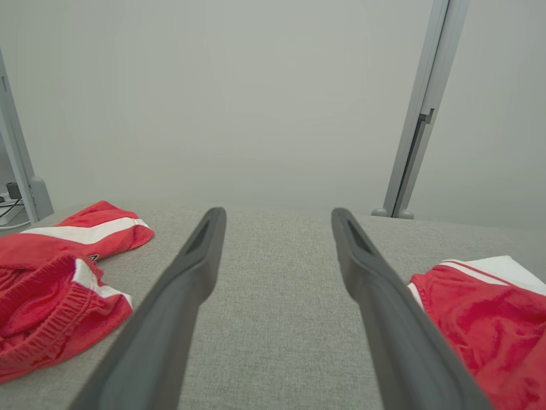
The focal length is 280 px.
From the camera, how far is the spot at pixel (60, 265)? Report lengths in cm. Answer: 23.0 centimetres
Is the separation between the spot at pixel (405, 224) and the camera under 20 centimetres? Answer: No
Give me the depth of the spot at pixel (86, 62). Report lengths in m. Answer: 0.638 metres
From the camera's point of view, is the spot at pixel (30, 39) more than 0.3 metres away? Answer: Yes
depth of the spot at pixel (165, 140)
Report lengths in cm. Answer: 70.5 centimetres
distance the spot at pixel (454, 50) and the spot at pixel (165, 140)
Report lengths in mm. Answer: 684 millimetres
